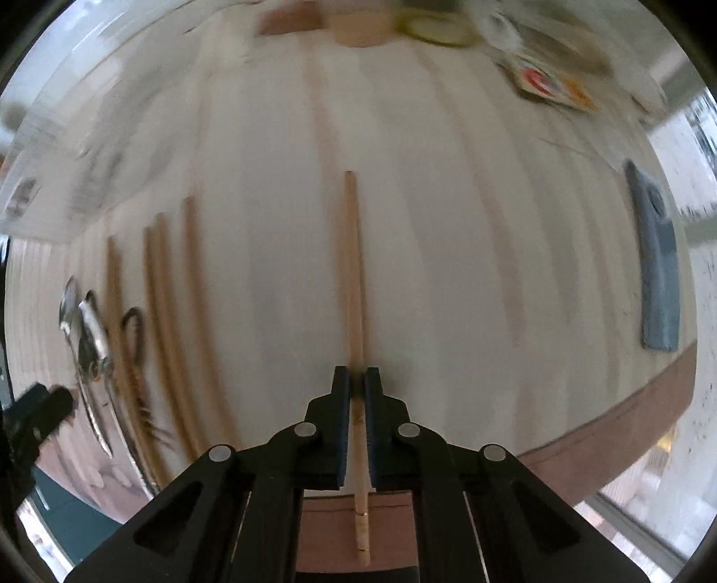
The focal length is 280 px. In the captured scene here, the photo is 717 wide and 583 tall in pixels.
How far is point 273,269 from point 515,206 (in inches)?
5.53

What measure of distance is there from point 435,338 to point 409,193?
76mm

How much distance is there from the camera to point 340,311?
13.5 centimetres

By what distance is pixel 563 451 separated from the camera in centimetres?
13.0

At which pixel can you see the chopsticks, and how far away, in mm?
(170,314), 137 mm

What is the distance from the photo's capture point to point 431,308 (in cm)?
13.4

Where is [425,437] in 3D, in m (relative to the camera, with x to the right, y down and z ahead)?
(0.020, 0.037, 0.071)

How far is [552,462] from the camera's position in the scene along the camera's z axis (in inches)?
5.12

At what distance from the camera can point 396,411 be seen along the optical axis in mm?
87

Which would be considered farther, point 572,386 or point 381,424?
point 572,386

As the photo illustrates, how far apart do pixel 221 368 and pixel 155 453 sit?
0.098m

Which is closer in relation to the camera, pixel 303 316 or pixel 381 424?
pixel 381 424

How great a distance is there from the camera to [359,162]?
0.136m

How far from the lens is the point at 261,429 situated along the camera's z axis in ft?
0.439

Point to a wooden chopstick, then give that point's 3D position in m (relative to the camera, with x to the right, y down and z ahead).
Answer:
[352,269], at (-0.002, -0.018, 0.134)

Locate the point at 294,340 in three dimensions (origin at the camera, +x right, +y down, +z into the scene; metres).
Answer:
(-0.031, 0.016, 0.135)

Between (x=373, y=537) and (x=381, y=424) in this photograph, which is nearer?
(x=381, y=424)

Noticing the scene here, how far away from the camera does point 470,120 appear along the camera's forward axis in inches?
5.29

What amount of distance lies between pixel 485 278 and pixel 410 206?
54mm
